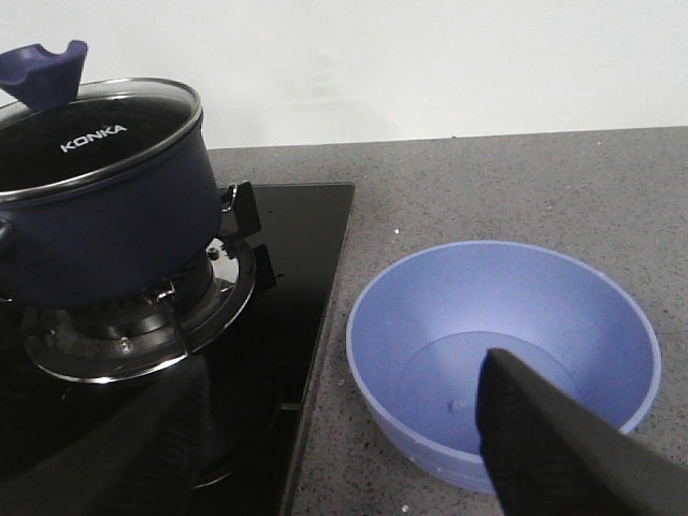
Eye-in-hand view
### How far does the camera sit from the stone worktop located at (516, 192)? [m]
About 0.490 meters from the camera.

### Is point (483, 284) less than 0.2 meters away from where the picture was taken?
no

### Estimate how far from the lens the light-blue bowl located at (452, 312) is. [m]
Roughly 0.340 meters from the viewpoint.

